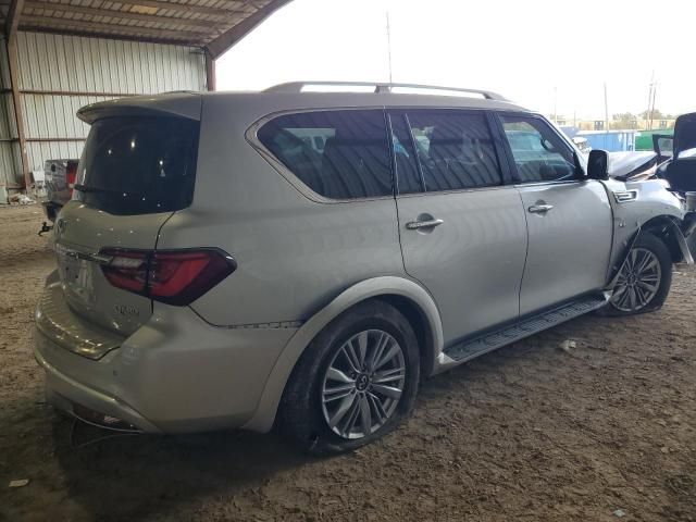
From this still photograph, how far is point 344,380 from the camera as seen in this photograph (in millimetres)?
2682

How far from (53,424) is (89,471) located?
0.62m

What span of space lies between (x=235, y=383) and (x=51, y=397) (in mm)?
941

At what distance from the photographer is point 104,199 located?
2.55 m

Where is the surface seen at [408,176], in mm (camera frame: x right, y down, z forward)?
(313, -437, 2959)

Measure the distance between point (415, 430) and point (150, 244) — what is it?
1687mm

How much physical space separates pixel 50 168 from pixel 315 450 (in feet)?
23.8

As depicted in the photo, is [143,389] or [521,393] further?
[521,393]

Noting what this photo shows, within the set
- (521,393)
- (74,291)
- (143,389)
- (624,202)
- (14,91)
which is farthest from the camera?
(14,91)

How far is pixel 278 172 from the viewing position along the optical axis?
8.11 ft

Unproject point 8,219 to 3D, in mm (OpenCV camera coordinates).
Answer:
(-7935, -978, 13312)

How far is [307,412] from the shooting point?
2.58 meters

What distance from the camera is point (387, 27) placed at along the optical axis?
28406mm

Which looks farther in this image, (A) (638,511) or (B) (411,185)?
(B) (411,185)

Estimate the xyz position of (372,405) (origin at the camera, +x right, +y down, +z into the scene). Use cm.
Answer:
(12, 73, 287)

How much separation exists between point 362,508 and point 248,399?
0.66 m

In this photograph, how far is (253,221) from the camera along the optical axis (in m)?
2.35

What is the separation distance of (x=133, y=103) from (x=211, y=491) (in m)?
1.75

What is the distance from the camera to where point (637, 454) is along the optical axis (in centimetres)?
271

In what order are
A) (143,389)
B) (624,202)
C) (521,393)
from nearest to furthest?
(143,389) < (521,393) < (624,202)

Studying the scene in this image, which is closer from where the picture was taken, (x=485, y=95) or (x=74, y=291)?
(x=74, y=291)

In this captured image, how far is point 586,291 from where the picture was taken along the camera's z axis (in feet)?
13.4

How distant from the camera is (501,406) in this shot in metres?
3.25
